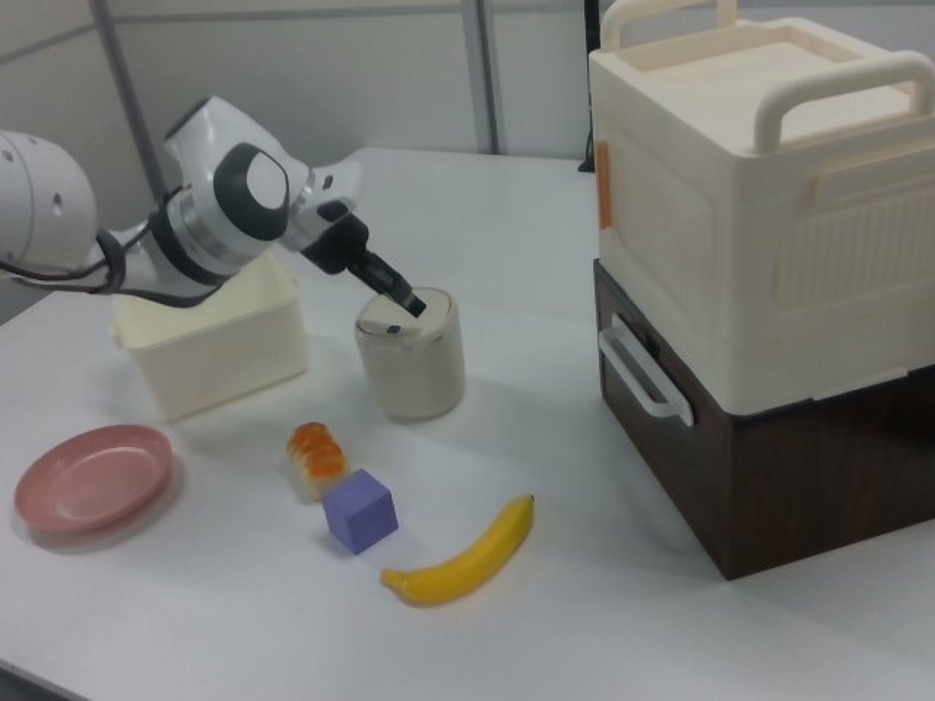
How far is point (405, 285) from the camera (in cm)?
104.6
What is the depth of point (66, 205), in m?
0.667
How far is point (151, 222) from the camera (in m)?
0.898
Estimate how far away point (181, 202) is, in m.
0.869
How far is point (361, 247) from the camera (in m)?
1.014
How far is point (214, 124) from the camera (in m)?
0.892
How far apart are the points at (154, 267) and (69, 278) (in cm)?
13.0
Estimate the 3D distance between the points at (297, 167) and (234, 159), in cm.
10.3
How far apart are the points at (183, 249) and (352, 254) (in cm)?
20.3
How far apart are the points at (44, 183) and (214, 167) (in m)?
0.229
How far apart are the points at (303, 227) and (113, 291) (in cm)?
21.3
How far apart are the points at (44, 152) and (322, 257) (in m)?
0.374
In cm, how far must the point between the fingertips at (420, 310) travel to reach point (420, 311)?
1.4
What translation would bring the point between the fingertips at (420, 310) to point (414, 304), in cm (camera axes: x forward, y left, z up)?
-2.3, 0.6, 0.6
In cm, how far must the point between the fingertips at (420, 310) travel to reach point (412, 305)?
2.5
